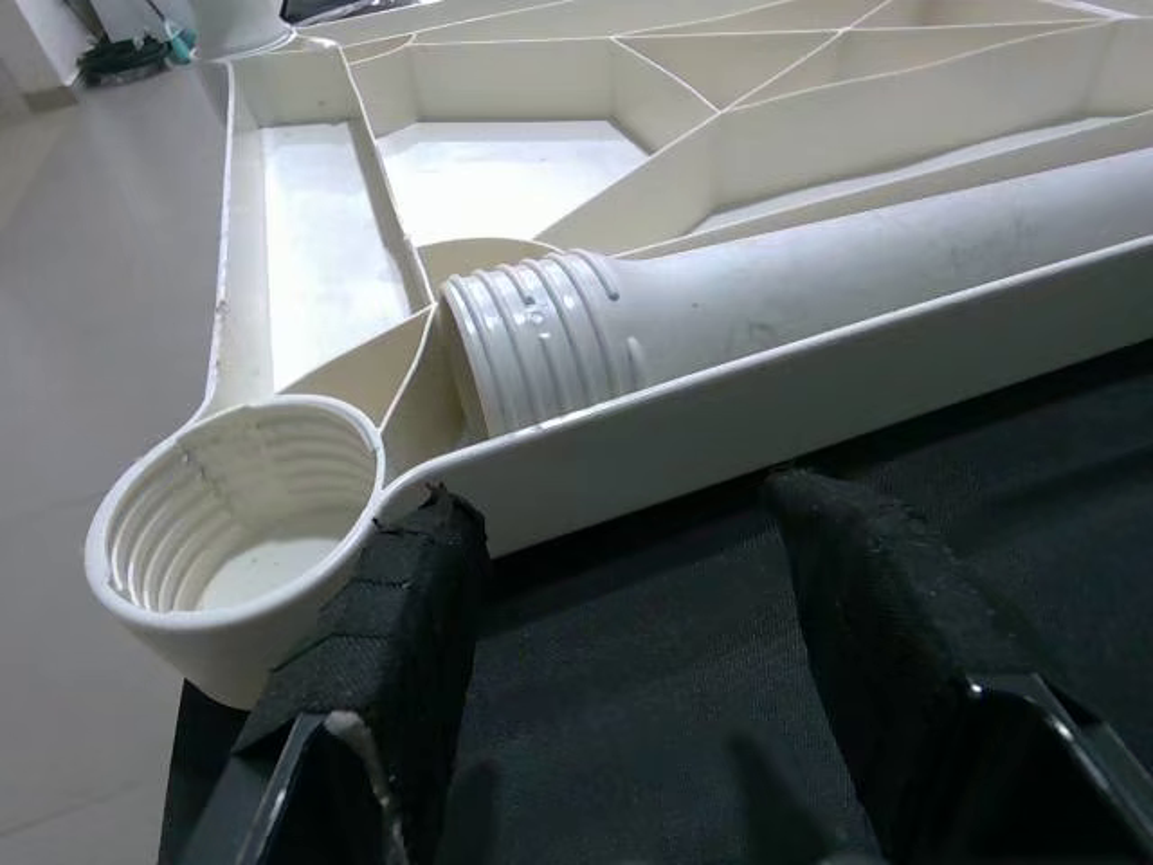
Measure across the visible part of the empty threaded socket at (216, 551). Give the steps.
True size ≈ 5.7 cm
Opposite edges: (146, 642), (334, 400)
Apparent size = √((334 - 146)² + (642 - 400)²) = 306 px
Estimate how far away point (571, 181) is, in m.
0.317
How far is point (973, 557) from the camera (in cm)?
15.8
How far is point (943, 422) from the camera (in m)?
0.187
